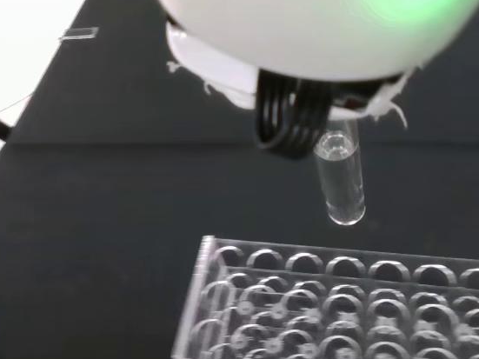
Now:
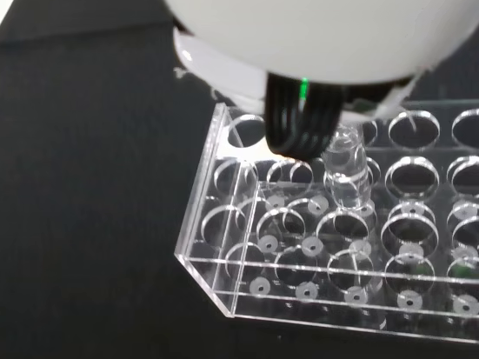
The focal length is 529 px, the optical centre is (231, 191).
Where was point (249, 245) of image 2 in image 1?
[222, 341]
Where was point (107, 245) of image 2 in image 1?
[104, 333]
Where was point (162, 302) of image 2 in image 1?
out of view
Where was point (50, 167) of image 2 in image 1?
[57, 260]
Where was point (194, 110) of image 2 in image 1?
[180, 221]
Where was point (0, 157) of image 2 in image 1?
[12, 248]
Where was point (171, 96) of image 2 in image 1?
[162, 206]
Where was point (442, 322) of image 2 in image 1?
out of view
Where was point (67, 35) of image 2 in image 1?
[74, 143]
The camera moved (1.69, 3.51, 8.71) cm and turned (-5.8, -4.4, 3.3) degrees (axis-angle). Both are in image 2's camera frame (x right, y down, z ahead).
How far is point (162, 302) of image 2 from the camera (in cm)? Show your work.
Match in image 1: out of view, so can't triangulate
Estimated depth ≈ 28.4 cm
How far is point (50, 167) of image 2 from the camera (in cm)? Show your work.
Match in image 1: (57, 260)
Lens distortion: small
With the camera's turn undone = (57, 260) rotated by (5.8, 4.4, -3.3) degrees = (105, 214)
Parallax in x = 105 - 50 = 55 px
Pixels from centre = 105 - 231 = -126 px
Depth = (focal length · move right - pixels from centre · move ahead) / parallax = (529 · 1.69 - (-126) · 8.71) / 55 = (894.01 - (-1097.46)) / 55 = 1991.47 / 55 = 36.2 cm
